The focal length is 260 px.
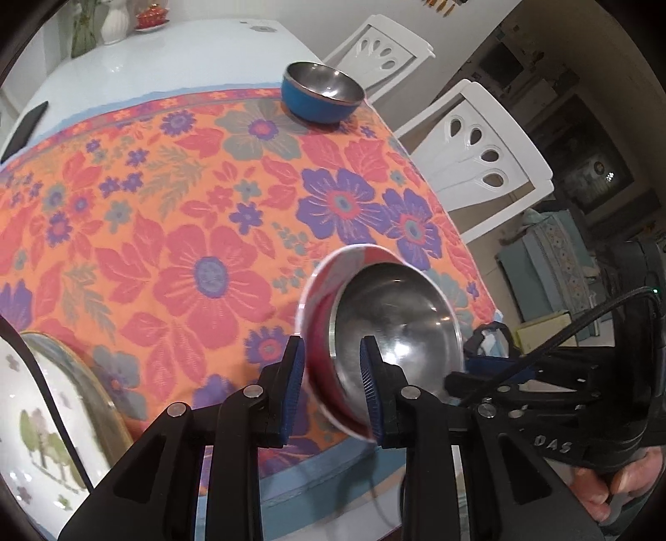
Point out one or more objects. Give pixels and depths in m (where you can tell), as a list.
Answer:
- vase (114, 23)
- flowered tablecloth (187, 217): 0.208 m
- dark phone (23, 131)

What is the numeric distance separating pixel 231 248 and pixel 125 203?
12.7cm

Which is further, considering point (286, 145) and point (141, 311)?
point (286, 145)

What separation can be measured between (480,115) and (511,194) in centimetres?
21.4

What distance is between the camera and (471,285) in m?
0.315

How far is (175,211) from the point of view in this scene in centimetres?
20.5

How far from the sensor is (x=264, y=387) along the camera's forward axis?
8.5 cm

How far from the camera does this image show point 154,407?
0.469 ft

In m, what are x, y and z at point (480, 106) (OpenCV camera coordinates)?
(0.376, -0.428, 0.448)

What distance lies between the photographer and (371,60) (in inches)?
23.44

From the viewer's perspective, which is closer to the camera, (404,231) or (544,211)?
(404,231)

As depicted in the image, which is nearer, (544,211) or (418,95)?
(418,95)

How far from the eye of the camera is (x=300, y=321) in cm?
13.8

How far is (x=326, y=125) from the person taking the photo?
0.331 meters

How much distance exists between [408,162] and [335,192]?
0.164m

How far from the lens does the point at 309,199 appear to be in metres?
0.266

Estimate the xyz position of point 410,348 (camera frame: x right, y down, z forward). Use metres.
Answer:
(0.058, 0.050, 0.173)

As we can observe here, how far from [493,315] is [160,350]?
402mm
